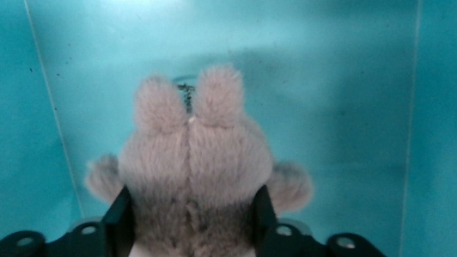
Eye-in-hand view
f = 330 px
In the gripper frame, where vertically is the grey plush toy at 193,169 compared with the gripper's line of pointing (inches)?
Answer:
Move 1.2 in up.
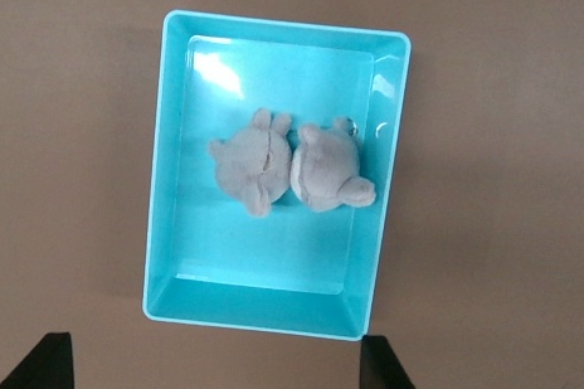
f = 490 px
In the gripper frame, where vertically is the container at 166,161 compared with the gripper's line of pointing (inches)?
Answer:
Move 1.9 in up.
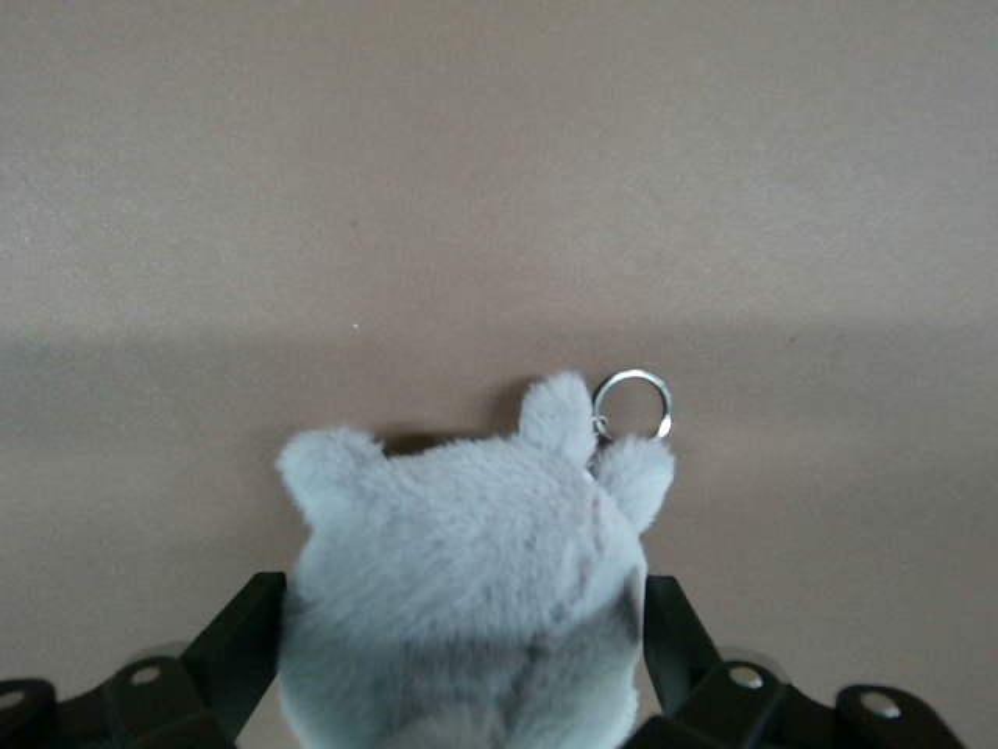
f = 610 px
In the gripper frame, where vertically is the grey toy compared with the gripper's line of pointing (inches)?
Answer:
Move 0.9 in up.
